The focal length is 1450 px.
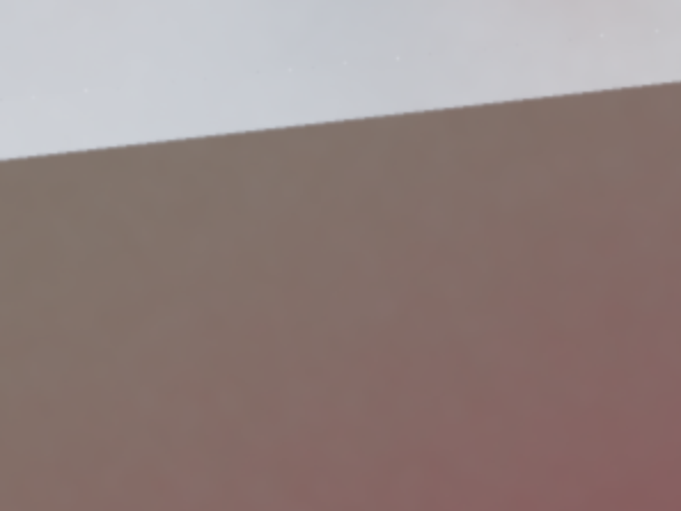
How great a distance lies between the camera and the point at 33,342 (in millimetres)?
228

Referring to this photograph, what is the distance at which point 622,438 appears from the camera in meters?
0.295

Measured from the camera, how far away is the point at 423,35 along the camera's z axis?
246 millimetres

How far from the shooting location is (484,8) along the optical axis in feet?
0.839
